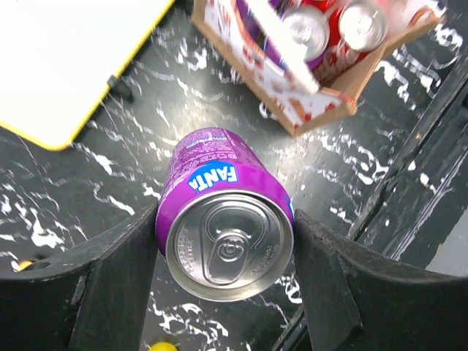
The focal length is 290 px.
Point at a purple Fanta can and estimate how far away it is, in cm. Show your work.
Pixel: (223, 219)
Edge pixels: (160, 200), (292, 233)
Size in pixels = sqrt((292 - 160)^2 + (233 - 200)^2) = 136 px
True size: about 5.8 cm
Distance = focal length * true size / size in pixels = 290 * 5.8 / 136 = 12.4 cm
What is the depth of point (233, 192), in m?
0.112
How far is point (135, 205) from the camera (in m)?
0.388
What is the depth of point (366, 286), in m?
0.065
